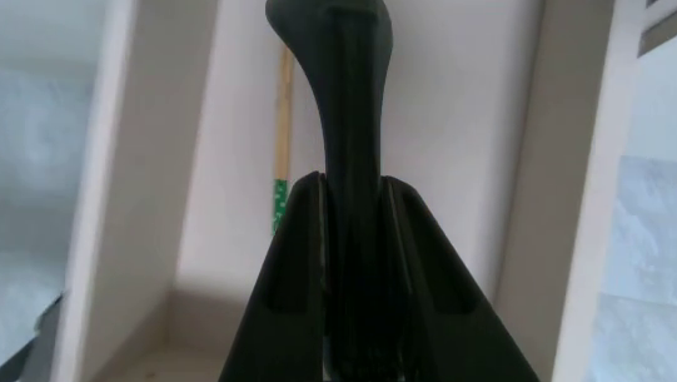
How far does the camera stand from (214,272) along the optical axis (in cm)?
42.2

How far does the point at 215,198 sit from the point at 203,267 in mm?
74

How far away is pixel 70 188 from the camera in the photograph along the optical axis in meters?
0.866

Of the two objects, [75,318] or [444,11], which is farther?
[444,11]

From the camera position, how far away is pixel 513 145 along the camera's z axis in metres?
0.410

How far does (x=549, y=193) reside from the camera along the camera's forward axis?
32.1 centimetres

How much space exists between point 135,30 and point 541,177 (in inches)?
13.26

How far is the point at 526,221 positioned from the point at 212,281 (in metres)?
0.310

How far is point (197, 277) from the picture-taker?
422 millimetres

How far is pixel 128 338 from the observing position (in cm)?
34.8

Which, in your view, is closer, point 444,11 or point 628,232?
point 444,11

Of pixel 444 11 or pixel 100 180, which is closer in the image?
pixel 100 180

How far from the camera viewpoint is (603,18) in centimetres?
27.3

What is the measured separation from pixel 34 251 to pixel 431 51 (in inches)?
36.53

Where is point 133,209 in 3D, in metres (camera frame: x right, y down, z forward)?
(-0.169, 0.016, 0.329)

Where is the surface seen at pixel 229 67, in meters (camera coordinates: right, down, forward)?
(-0.113, -0.128, 0.422)

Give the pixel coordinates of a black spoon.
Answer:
(332, 50)

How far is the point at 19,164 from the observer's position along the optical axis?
88.8cm
